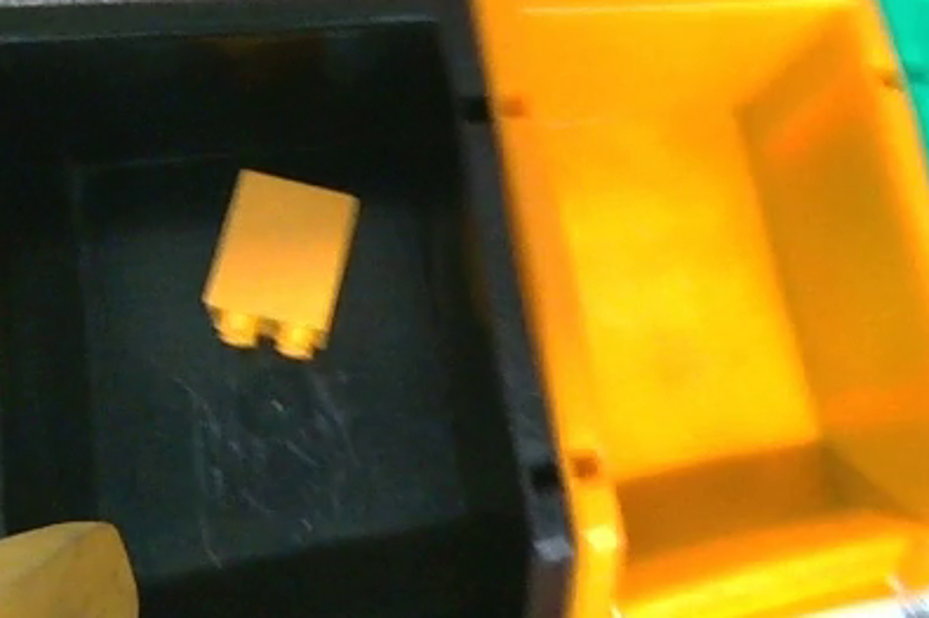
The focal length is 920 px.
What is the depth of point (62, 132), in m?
0.247
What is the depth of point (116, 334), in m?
0.259
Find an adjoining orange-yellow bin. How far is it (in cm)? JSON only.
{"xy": [786, 433], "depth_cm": 30.3}
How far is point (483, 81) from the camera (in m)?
0.228
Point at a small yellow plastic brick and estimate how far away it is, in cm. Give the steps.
Pixel: (285, 236)
Endpoints: (217, 251), (340, 282)
Span in the image = √((340 − 217)² + (282 − 251)²) = 127 px
Real span ≈ 3.3 cm
Depth = focal length × real span / span in the image = 920 × 3.3 / 127 = 23.9 cm
